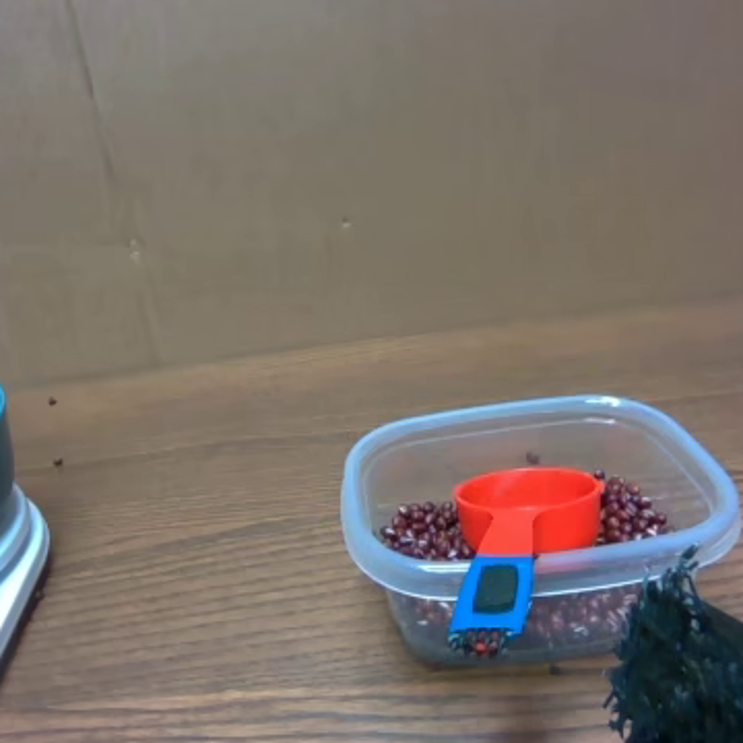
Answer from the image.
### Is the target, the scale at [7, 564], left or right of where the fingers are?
left

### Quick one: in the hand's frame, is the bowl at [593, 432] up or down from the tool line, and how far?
down by 9.8 cm

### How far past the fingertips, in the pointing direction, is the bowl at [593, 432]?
22.2 cm

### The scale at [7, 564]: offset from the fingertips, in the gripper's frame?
left by 16.3 cm, down by 17.4 cm, forward by 21.0 cm

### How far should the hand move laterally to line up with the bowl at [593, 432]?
right by 14.3 cm

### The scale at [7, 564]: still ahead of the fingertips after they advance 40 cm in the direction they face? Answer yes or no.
no

